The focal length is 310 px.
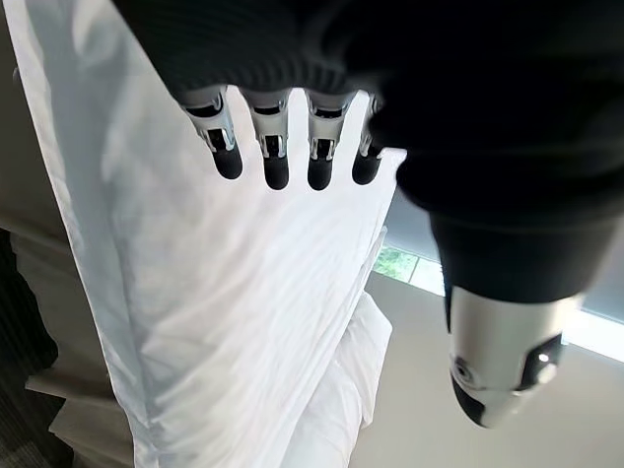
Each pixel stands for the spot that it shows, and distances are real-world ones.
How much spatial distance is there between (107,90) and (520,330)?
25.9cm

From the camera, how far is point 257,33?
0.06m

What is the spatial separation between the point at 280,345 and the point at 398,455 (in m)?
1.07

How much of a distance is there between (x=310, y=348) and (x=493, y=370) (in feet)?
2.19

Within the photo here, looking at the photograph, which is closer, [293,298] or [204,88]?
[204,88]

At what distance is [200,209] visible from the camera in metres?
0.26

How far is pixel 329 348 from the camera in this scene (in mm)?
947

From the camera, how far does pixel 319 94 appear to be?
8.8 centimetres

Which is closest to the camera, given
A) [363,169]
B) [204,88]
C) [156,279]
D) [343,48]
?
[343,48]

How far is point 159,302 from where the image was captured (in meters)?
0.31

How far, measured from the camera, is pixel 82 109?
21.9cm

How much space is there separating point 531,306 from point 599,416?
2.25 m

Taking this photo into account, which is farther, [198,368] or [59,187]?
[198,368]

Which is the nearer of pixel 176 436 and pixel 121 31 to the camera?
pixel 121 31

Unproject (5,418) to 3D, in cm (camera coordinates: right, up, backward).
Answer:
(-70.2, -42.2, -68.3)

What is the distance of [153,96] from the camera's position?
0.713 feet

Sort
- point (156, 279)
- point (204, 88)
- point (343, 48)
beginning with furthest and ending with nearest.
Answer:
point (156, 279), point (204, 88), point (343, 48)

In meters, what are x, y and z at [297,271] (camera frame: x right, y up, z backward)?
(-0.022, -0.054, -0.439)

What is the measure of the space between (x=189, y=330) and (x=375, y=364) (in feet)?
3.77

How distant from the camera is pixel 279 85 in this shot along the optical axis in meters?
0.08

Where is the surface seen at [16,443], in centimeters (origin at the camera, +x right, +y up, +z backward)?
(-72.0, -51.2, -72.2)

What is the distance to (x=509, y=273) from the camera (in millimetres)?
67

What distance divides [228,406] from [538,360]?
411mm
